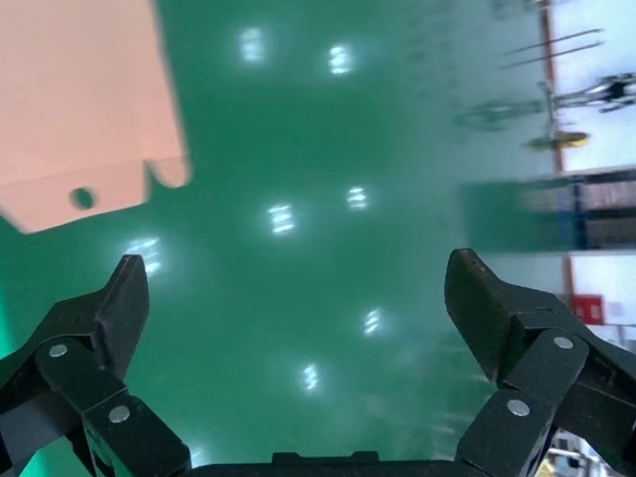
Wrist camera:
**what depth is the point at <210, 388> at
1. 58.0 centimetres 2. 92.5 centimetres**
1

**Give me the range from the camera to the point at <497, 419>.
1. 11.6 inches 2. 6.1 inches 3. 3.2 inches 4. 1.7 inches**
3

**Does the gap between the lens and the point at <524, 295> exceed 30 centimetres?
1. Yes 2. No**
2

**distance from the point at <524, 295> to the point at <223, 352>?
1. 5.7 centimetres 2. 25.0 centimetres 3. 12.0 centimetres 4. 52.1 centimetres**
4

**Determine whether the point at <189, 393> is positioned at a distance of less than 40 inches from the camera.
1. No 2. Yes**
2

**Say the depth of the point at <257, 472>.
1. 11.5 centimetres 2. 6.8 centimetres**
2

